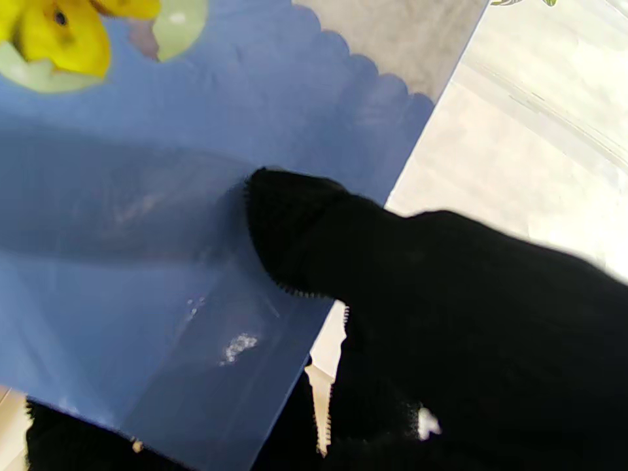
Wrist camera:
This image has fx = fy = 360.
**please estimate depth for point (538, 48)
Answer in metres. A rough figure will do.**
Approx. 0.69m.

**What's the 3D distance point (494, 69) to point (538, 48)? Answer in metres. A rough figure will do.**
Approx. 0.13m.

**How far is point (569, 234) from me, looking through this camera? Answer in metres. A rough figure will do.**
Approx. 0.57m.

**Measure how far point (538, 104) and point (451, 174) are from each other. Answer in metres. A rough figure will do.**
Approx. 0.25m.

